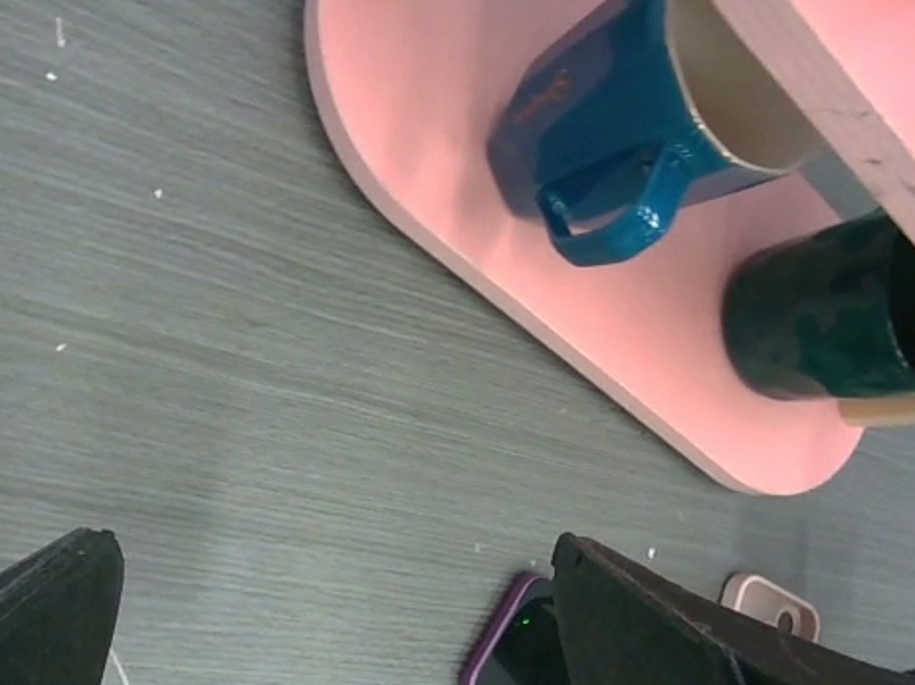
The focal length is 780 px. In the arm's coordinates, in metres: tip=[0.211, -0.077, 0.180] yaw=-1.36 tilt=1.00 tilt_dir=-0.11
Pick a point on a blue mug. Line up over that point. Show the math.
Blue mug: pixel (648, 115)
Where the gripper would land: (148, 529)
Offset right in the image ≈ 0.130 m
Offset up in the image ≈ 0.134 m
Image right, in the arm's axes = (cos(yaw), sin(yaw)) = (cos(-1.36), sin(-1.36)) = (0.209, -0.978)
Image up, in the arm's axes = (-sin(yaw), cos(yaw)) = (0.978, 0.209)
Move = offset right × image right + offset up × image up = 0.130 × (0.209, -0.978) + 0.134 × (0.978, 0.209) = (0.158, -0.099) m
New position = tip + move = (0.211, -0.077) + (0.158, -0.099) = (0.369, -0.176) m
Length of the move = √(0.158² + (-0.099)²) = 0.186 m
Lined up already (within 0.02 m)? 0.186 ≥ 0.02, so no
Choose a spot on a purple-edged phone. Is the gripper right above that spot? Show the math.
Purple-edged phone: pixel (515, 680)
Where the gripper would land: (148, 529)
Offset right in the image ≈ 0.171 m
Offset up in the image ≈ -0.073 m
Image right, in the arm's axes = (cos(yaw), sin(yaw)) = (cos(-1.36), sin(-1.36)) = (0.209, -0.978)
Image up, in the arm's axes = (-sin(yaw), cos(yaw)) = (0.978, 0.209)
Move = offset right × image right + offset up × image up = 0.171 × (0.209, -0.978) + (-0.073) × (0.978, 0.209) = (-0.036, -0.182) m
New position = tip + move = (0.211, -0.077) + (-0.036, -0.182) = (0.175, -0.259) m
Length of the move = √((-0.036)² + (-0.182)²) = 0.186 m
Lined up (within 0.02 m)? 0.186 ≥ 0.02, so no
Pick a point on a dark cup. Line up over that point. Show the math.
Dark cup: pixel (836, 313)
Where the gripper would land: (148, 529)
Offset right in the image ≈ 0.282 m
Offset up in the image ≈ 0.093 m
Image right, in the arm's axes = (cos(yaw), sin(yaw)) = (cos(-1.36), sin(-1.36)) = (0.209, -0.978)
Image up, in the arm's axes = (-sin(yaw), cos(yaw)) = (0.978, 0.209)
Move = offset right × image right + offset up × image up = 0.282 × (0.209, -0.978) + 0.093 × (0.978, 0.209) = (0.150, -0.256) m
New position = tip + move = (0.211, -0.077) + (0.150, -0.256) = (0.361, -0.333) m
Length of the move = √(0.150² + (-0.256)²) = 0.297 m
Lined up already (within 0.02 m)? 0.297 ≥ 0.02, so no
